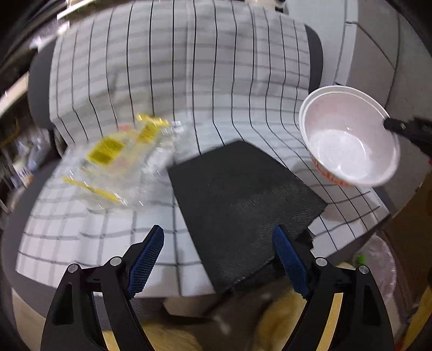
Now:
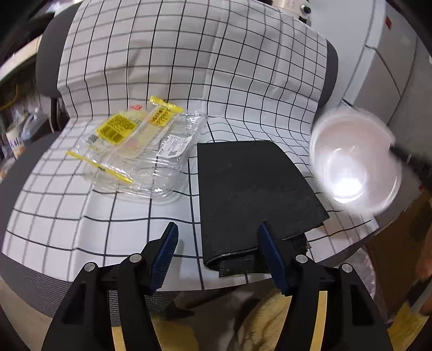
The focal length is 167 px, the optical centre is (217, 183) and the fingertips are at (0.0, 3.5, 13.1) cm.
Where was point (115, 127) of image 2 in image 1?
[104, 150]
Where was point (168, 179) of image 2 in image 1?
[152, 192]
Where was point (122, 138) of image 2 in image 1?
[111, 160]
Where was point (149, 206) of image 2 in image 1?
[135, 219]
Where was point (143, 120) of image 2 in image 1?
[130, 139]
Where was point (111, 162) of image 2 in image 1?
[101, 184]
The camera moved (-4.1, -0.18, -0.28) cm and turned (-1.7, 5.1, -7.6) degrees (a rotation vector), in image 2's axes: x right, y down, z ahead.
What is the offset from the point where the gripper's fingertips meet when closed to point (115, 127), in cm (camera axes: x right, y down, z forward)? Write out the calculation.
Match in image 1: (104, 150)
Lens distortion: too large to triangulate
Depth ≈ 21.1 cm
Right of the camera ≈ -15.8 cm
Down from the camera ≈ -8.7 cm
From the fingertips = (right, down, depth) - fingertips = (-15.8, -8.7, 21.1) - (0.0, 3.5, 13.1) = (-15.8, -12.2, 8.0) cm
Would closing now pinch that exact spot? no
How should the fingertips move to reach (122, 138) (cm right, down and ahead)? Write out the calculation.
Match in image 1: (111, 160)
Lens distortion: too large to triangulate
Depth ≈ 21.1 cm
Right of the camera ≈ -14.1 cm
Down from the camera ≈ -6.7 cm
From the fingertips = (right, down, depth) - fingertips = (-14.1, -6.7, 21.1) - (0.0, 3.5, 13.1) = (-14.1, -10.2, 8.0) cm
Would closing now pinch that exact spot? no
